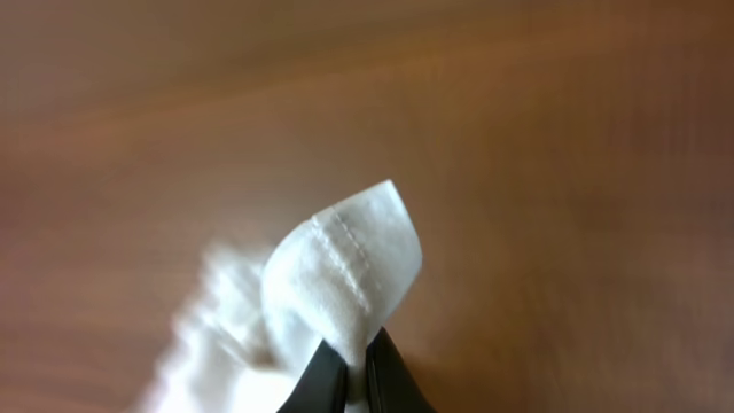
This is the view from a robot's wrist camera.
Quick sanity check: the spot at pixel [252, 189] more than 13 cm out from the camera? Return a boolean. True
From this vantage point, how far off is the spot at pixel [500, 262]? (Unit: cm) 18 cm.
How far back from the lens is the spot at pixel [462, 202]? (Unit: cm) 19 cm.
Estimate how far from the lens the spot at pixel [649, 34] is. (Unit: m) 0.17 m.
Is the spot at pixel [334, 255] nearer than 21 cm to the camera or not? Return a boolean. True
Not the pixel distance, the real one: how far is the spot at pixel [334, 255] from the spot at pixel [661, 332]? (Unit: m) 0.15 m.
